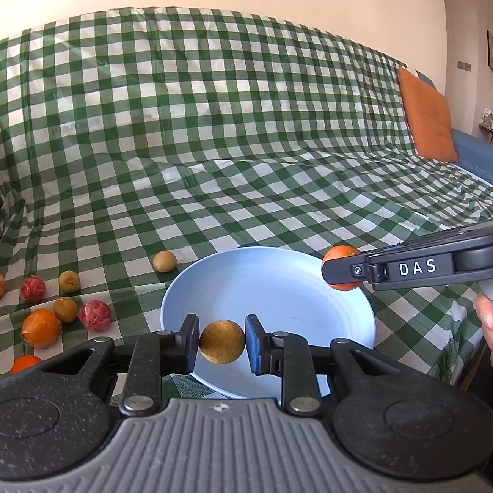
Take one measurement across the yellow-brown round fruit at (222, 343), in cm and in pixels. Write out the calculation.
True size: about 2.2 cm
Endpoints: (222, 319), (222, 364)
Size in the image = 364 - 319 = 45 px
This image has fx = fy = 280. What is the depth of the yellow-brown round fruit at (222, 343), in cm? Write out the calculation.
Distance = focal length * true size / size in the image = 280 * 2.2 / 45 = 13.7 cm
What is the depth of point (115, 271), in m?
0.328
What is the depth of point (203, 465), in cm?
4.2
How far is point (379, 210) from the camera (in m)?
0.461
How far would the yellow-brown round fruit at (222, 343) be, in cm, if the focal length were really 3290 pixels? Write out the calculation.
Distance = focal length * true size / size in the image = 3290 * 2.2 / 45 = 160.8 cm
